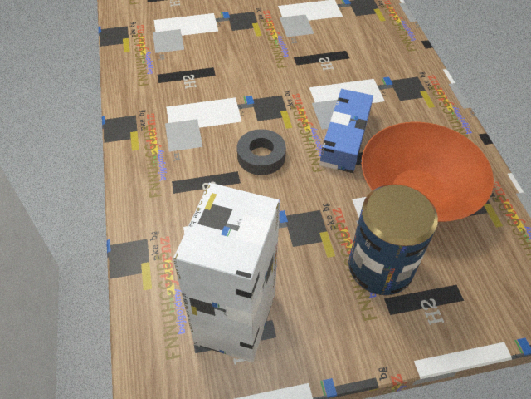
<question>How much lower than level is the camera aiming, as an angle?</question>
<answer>53°</answer>
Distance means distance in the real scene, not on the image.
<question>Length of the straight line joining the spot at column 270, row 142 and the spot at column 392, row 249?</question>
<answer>25.7 cm</answer>
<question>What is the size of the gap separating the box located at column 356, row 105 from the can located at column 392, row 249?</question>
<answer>10.3 cm</answer>
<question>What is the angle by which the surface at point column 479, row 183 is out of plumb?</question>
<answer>45°</answer>
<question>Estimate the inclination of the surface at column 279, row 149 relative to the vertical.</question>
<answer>90°</answer>
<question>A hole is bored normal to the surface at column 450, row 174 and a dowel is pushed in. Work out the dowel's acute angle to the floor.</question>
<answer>52°</answer>
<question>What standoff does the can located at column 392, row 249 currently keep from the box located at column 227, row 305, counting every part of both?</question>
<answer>8.9 cm</answer>
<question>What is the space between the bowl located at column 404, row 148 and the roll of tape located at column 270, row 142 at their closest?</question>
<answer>10.0 cm</answer>
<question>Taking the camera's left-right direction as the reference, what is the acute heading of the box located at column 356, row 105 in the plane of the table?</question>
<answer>73°</answer>
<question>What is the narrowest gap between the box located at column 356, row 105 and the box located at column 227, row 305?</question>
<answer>19.7 cm</answer>
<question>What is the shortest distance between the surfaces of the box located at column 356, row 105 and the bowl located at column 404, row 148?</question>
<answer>0.9 cm</answer>
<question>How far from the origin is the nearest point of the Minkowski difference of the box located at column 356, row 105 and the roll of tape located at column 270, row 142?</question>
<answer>4.6 cm</answer>
